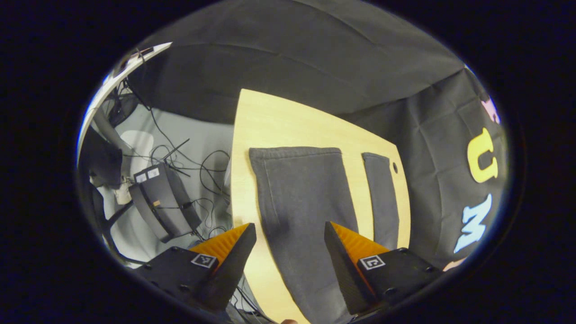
From the jeans seen at (306,202), how far is the spot at pixel (232,183)? Don't use digits.
=> one hundred thirty millimetres
How far away from the viewer does the jeans seen at (306,202) sit? Don't use digits.
=> two hundred forty-three millimetres
Range to the table seen at (270,121)? Don't use digits.
=> two hundred eighty-nine millimetres
distance camera the spot at pixel (323,218)
Don't use digits.
=> two hundred forty-five millimetres
What's the camera's distance to the spot at pixel (269,213)? Don't use digits.
=> two hundred four millimetres
Who's farther from the camera here, the spot at pixel (402,176) or the spot at pixel (317,245)?
=> the spot at pixel (402,176)
Taking depth into account, what's the distance between the table seen at (270,121) and the spot at pixel (317,245)? Don't use digits.
=> two hundred ninety-two millimetres
